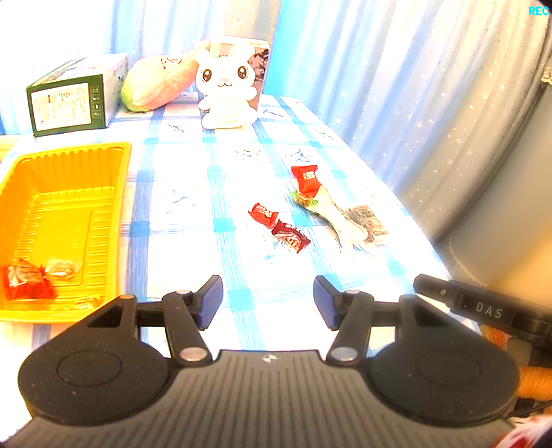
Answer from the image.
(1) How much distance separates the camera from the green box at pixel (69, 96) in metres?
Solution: 0.370 m
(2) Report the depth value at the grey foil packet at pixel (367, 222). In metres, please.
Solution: 0.385 m
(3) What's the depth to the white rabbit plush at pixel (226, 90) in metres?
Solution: 0.477 m
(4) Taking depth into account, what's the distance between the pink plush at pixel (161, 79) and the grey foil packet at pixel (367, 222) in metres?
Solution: 0.517 m
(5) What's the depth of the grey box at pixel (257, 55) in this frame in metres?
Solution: 0.503 m
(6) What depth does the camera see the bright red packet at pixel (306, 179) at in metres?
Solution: 0.430 m
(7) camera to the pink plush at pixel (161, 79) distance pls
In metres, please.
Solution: 0.484 m
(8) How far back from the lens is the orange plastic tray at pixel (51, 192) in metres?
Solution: 0.305 m
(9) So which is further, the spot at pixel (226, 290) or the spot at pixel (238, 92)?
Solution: the spot at pixel (238, 92)
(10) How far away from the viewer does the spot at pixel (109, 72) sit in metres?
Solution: 0.417 m
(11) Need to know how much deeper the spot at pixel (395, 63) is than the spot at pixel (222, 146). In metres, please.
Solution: 0.174 m
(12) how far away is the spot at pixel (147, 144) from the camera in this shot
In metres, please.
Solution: 0.443 m
